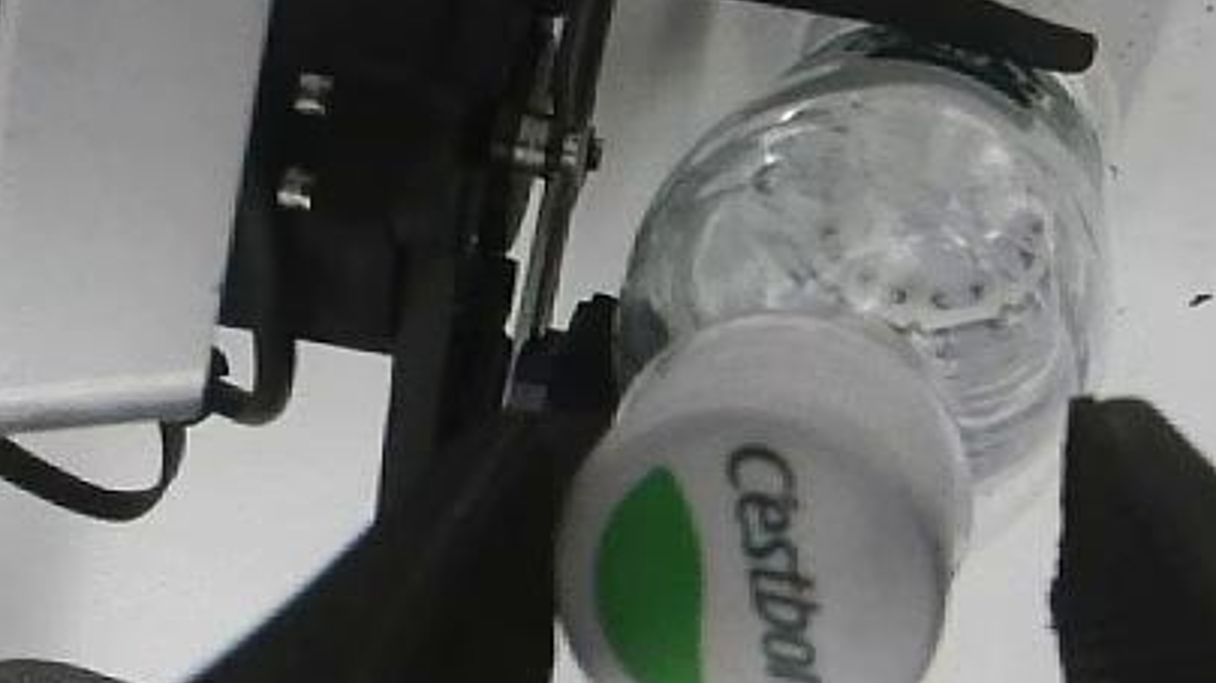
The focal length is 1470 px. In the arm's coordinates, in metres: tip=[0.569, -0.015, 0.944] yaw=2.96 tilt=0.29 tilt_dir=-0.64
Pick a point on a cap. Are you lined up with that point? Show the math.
Cap: pixel (750, 576)
Going straight down, the gripper lands at: (809, 512)
Offset right in the image: about 0.000 m
Offset up in the image: about 0.004 m
Image right, in the arm's axes = (cos(yaw), sin(yaw)) = (cos(2.96), sin(2.96)) = (-0.984, 0.181)
Image up, in the arm's axes = (-sin(yaw), cos(yaw)) = (-0.181, -0.984)
Move = offset right * image right + offset up * image up = 0.000 * (-0.984, 0.181) + 0.004 * (-0.181, -0.984) = (-0.001, -0.004) m
New position = tip + move = (0.569, -0.015) + (-0.001, -0.004) = (0.568, -0.019) m
Length of the move = sqrt((-0.001)^2 + (-0.004)^2) = 0.004 m
Lined up (within 0.02 m)? 0.004 < 0.02, so yes
